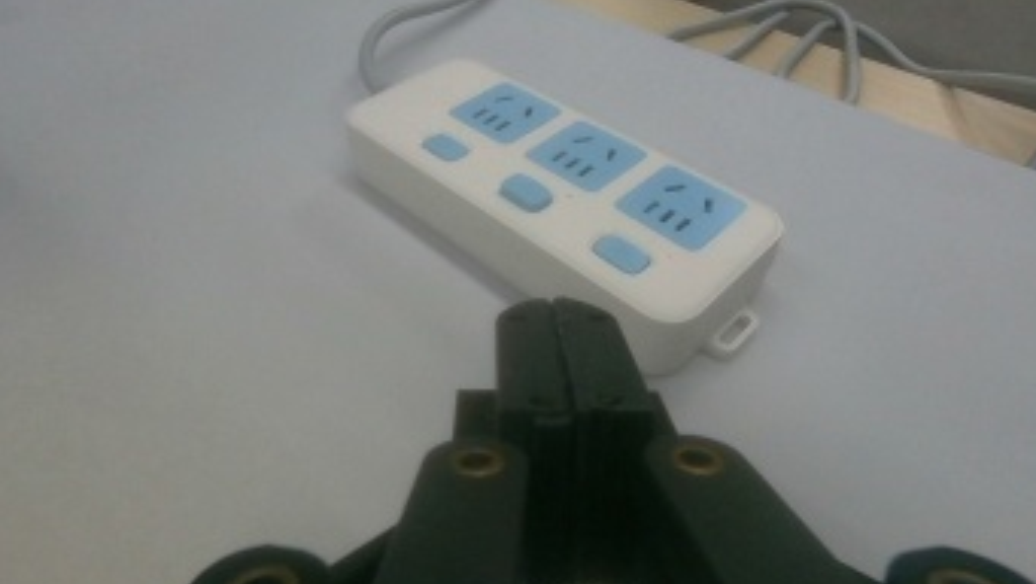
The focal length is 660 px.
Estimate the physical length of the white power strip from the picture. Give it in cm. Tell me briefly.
17.3cm, roughly.

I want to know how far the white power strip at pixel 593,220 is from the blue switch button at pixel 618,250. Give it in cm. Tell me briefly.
Around 1.6cm.

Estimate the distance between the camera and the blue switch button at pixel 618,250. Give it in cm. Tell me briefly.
Roughly 21.3cm from the viewpoint.

